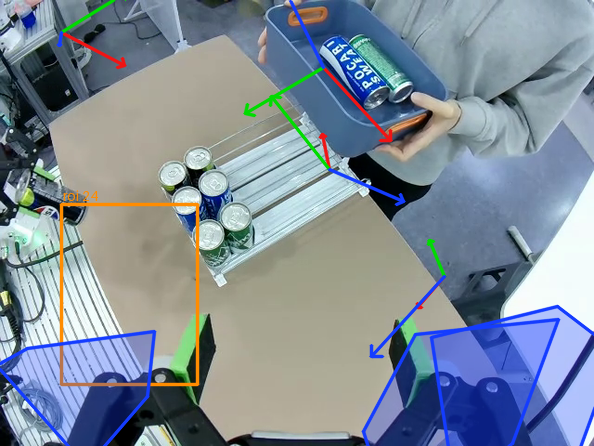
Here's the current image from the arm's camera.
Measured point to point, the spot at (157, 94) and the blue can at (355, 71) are 56.4 cm apart.
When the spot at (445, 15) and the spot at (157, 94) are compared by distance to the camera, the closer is the spot at (445, 15).
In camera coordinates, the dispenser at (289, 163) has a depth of 73.3 cm.
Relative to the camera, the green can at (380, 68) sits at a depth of 48.4 cm.
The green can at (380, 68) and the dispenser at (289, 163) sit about 31.3 cm from each other.
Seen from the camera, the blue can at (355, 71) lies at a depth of 48.3 cm.
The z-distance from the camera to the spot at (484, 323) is 157.1 cm.
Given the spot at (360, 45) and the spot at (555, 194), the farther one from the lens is the spot at (555, 194).
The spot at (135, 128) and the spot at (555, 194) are 261.1 cm apart.
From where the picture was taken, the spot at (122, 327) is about 58.4 cm away.
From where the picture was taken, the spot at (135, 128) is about 74.3 cm away.
